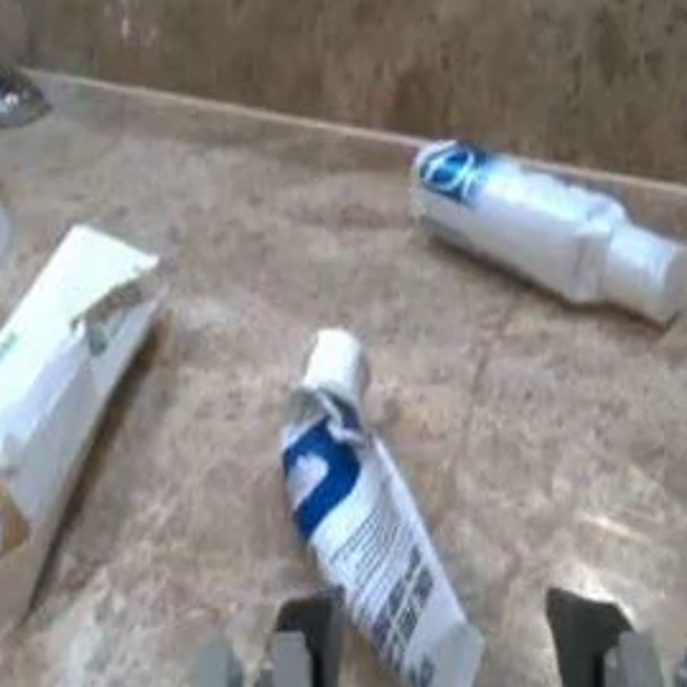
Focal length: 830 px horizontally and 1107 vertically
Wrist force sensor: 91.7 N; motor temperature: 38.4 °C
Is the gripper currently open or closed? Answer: The gripper is open.
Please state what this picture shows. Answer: The picture shows a crumpled white-and-blue tube, a torn white carton and a white container with a blue design lying on a brown stone-like surface in front of a gripper.
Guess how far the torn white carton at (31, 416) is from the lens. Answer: roughly 273 millimeters
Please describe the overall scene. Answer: A crumpled white-and-blue tube with a white cap lies on a mottled brown stone-like surface, between the two dark fingertips of a gripper and beyond them. A torn white carton rests on the left, and a white container with a blue design lies on its side at the upper right. A brown wall-like surface rises behind the objects.
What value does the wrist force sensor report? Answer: The wrist force sensor reports 91.7 N.
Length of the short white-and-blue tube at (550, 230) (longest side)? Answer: roughly 131 millimeters
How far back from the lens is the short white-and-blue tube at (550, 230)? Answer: roughly 345 millimeters
